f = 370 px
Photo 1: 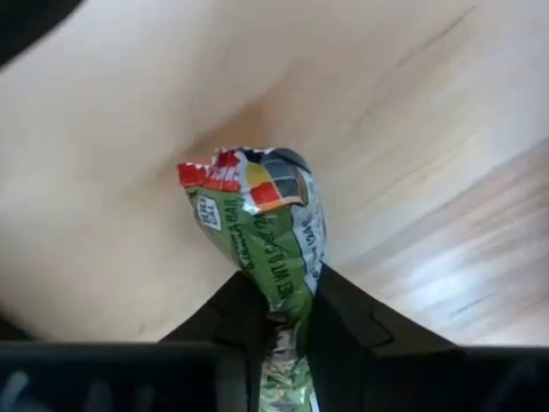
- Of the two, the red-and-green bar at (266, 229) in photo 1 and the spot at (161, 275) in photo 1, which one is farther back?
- The spot at (161, 275) in photo 1
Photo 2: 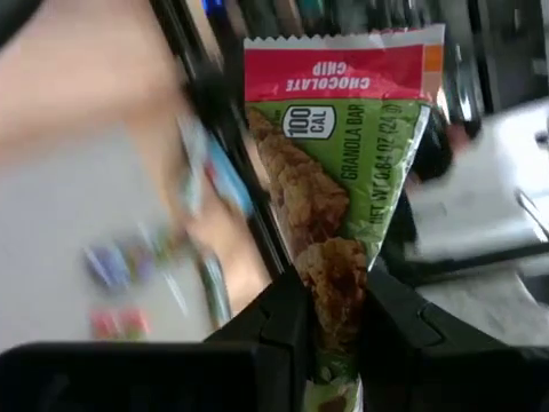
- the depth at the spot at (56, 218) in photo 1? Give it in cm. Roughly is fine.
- About 10 centimetres
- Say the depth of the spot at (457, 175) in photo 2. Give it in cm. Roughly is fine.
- About 354 centimetres
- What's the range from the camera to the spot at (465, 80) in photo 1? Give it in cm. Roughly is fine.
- About 9 centimetres
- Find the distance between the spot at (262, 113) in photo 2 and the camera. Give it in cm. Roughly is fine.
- About 9 centimetres
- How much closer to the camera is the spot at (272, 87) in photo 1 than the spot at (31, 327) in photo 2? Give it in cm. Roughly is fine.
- 17 centimetres
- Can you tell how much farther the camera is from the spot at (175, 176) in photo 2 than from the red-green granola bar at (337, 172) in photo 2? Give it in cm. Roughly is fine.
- About 37 centimetres
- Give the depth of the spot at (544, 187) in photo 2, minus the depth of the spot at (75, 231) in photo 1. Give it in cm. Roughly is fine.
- 329 centimetres
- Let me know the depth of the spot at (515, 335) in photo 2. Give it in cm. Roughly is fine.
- About 254 centimetres
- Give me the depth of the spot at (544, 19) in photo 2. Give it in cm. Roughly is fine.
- About 300 centimetres
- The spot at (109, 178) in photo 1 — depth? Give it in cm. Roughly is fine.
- About 10 centimetres
